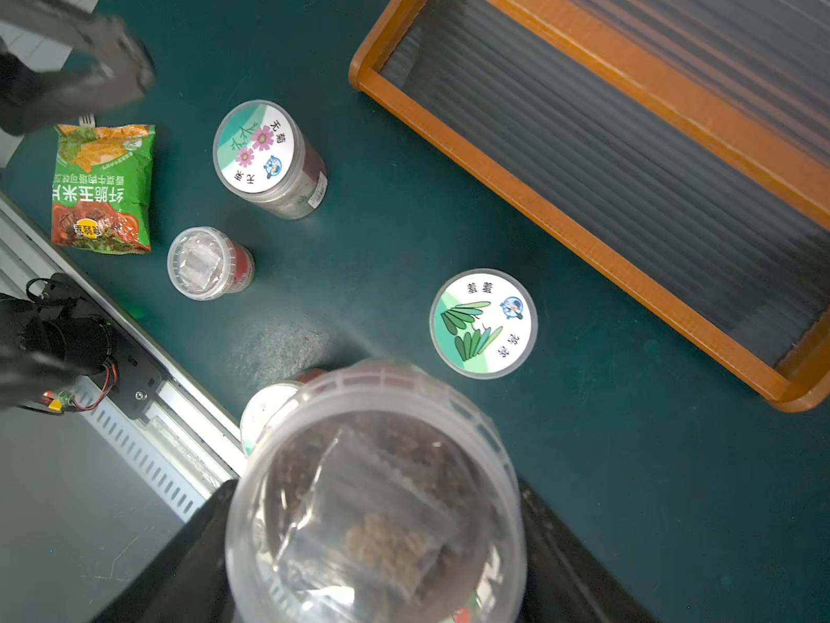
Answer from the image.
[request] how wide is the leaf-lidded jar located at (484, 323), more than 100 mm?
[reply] No.
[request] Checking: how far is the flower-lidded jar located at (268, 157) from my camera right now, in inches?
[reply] 12.3
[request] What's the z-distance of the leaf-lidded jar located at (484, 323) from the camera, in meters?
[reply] 0.282
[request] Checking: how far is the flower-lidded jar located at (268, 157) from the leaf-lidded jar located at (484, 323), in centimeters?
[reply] 23.1
